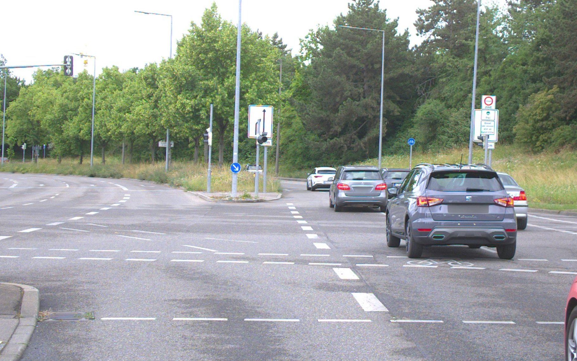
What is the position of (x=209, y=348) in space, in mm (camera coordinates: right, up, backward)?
(-643, -1362, -8843)

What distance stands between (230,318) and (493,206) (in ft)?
23.2

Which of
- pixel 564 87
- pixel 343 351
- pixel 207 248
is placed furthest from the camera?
pixel 564 87

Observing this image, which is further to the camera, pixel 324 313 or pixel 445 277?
pixel 445 277

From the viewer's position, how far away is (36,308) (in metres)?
10.5

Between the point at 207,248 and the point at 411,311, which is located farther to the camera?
the point at 207,248

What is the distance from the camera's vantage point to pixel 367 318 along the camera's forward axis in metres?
10.6

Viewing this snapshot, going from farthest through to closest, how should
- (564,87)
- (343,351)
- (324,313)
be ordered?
(564,87), (324,313), (343,351)

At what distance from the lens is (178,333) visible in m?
9.64

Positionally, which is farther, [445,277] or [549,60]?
[549,60]

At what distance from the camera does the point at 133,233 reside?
23.2 m

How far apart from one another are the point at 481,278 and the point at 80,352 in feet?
23.9

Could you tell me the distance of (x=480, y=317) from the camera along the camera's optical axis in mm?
10760

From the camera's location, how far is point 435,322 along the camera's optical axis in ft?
34.1

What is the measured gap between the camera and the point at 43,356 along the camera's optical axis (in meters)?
8.44

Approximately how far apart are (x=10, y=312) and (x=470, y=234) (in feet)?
26.5

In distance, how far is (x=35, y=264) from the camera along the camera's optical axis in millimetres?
15433

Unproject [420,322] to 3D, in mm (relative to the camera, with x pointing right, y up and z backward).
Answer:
(1262, -1343, -10374)

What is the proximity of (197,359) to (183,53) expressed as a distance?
2554 inches

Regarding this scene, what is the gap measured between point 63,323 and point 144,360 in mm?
2044

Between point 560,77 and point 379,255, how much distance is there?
188 ft

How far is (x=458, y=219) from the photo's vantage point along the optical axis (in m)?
16.3

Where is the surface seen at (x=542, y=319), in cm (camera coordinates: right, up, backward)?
(248, -135, -1062)
